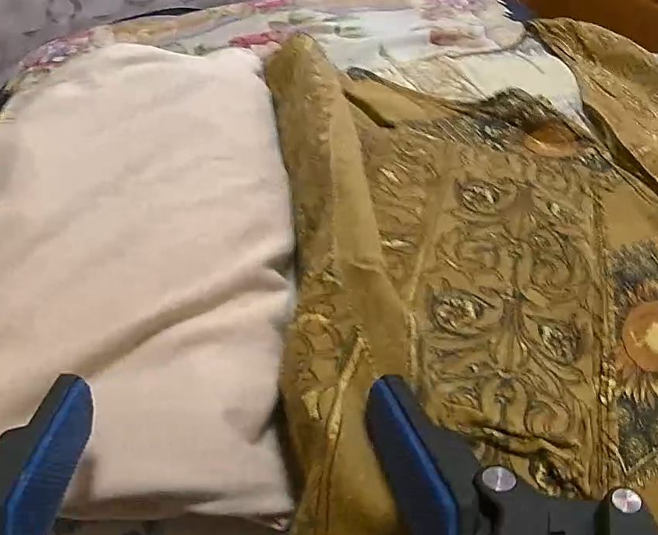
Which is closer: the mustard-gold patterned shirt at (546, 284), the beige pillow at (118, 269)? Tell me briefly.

The beige pillow, I think.

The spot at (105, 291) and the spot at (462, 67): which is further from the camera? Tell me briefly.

My answer is the spot at (462, 67).

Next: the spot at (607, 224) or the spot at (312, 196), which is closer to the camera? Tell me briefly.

The closer one is the spot at (312, 196).

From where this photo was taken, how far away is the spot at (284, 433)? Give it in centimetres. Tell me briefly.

Looks like 14.6 centimeters.

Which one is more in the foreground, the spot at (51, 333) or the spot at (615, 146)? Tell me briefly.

The spot at (51, 333).

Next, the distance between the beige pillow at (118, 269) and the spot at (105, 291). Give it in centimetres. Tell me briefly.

roughly 1.0 centimeters

